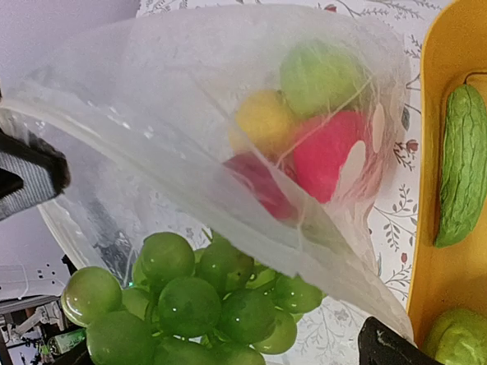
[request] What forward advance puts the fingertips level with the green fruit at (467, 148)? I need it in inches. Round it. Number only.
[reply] 3
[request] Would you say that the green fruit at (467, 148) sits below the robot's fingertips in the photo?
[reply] no
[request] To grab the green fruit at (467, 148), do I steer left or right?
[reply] right
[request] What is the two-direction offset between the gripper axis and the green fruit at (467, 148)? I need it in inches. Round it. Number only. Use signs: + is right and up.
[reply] [6, 2]
